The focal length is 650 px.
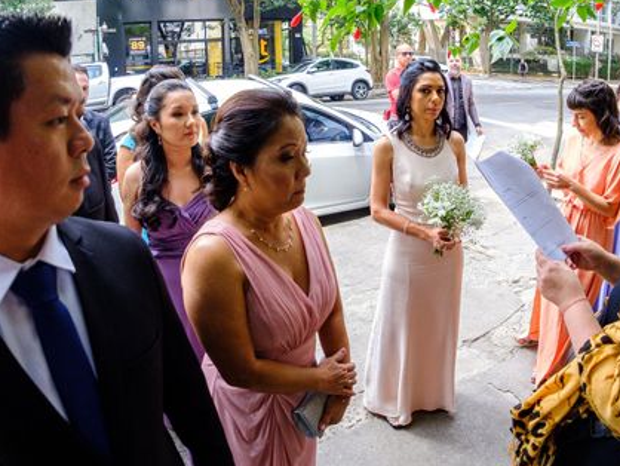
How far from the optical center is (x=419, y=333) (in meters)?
3.51

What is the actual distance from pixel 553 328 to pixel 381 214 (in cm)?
123

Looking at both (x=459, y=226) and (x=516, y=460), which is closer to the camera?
(x=516, y=460)

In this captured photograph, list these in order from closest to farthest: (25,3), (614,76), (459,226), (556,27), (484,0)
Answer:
(459,226), (556,27), (484,0), (25,3), (614,76)

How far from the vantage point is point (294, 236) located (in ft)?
7.34

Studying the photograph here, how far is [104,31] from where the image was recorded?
30133 millimetres

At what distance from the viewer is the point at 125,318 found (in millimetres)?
1454

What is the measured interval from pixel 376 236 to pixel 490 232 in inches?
49.8

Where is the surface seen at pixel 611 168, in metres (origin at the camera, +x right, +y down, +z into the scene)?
(1.77, -0.38, 3.68)

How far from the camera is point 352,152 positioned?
7544 mm

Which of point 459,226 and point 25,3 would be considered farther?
point 25,3

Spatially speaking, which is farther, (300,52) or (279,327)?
(300,52)

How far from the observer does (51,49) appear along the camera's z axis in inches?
51.5

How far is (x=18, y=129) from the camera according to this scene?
1.24 metres

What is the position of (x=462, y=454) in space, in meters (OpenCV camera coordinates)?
(0.78, 1.14, 3.30)

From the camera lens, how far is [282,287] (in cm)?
205

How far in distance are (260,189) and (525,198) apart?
0.92 m

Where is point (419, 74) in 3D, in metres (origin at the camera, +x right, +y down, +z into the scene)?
(0.58, -0.85, 3.40)

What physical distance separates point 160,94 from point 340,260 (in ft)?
11.0

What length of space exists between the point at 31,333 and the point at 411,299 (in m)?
2.42

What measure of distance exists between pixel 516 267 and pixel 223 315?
4533 mm

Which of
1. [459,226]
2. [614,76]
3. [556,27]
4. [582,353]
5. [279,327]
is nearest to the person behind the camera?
[582,353]

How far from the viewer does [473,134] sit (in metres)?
8.17
